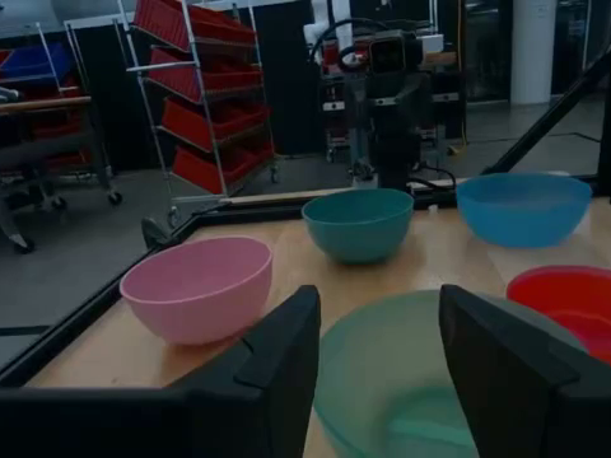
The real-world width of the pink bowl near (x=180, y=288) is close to 0.13 m.
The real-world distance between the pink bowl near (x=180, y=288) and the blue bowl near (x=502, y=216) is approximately 0.40 m.
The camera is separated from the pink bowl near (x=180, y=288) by 0.47 m.
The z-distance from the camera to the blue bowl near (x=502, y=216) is 0.53 m.
